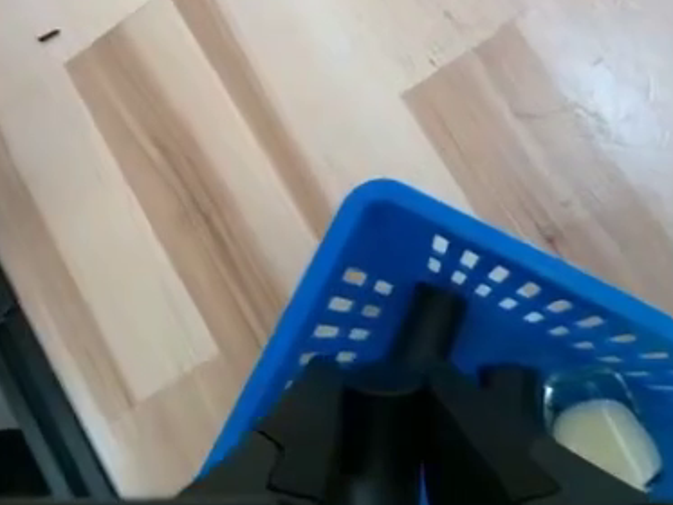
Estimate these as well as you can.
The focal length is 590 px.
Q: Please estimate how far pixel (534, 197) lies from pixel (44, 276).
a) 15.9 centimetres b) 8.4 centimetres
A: a)
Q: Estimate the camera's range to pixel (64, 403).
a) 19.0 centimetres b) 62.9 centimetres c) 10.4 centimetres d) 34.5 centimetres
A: a)
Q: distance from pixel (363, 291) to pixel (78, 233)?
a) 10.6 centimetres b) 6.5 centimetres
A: a)
